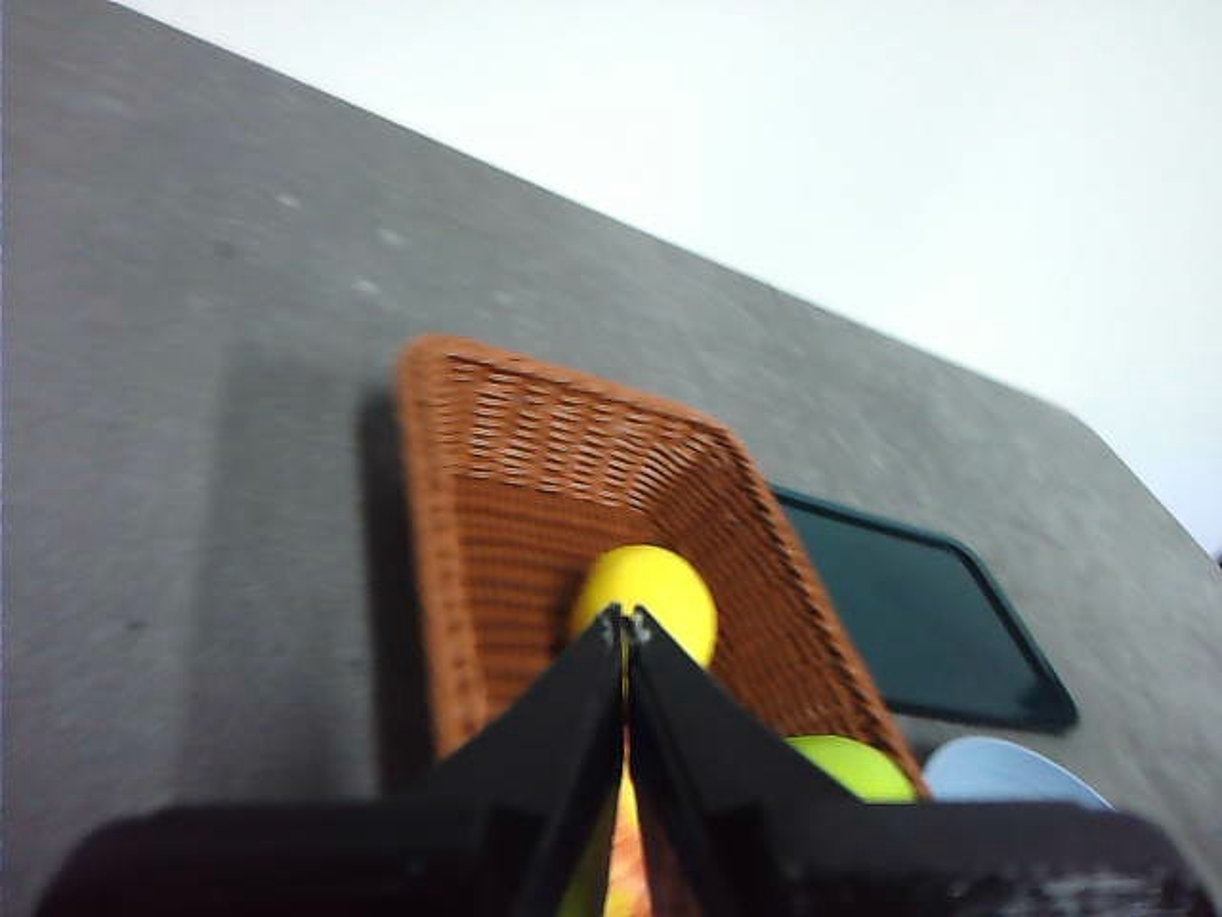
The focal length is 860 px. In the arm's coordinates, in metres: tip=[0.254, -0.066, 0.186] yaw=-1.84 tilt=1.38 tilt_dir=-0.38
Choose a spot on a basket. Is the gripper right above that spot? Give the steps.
Basket: at (501, 503)
Where the gripper would land: below the picture
Error right in the picture ≈ 0.019 m
Error up in the picture ≈ 0.236 m
Picture right, in the arm's axes = (cos(yaw), sin(yaw)) = (cos(-1.84), sin(-1.84)) = (-0.266, -0.964)
Picture up, in the arm's axes = (-sin(yaw), cos(yaw)) = (0.964, -0.266)
Move = error right * picture right + error up * picture up = 0.019 * (-0.266, -0.964) + 0.236 * (0.964, -0.266) = (0.222, -0.081) m
New position = tip + move = (0.254, -0.066) + (0.222, -0.081) = (0.476, -0.147) m
Length of the move = sqrt(0.222^2 + (-0.081)^2) = 0.236 m
Lined up (within 0.02 m)? 0.236 >= 0.02, so no
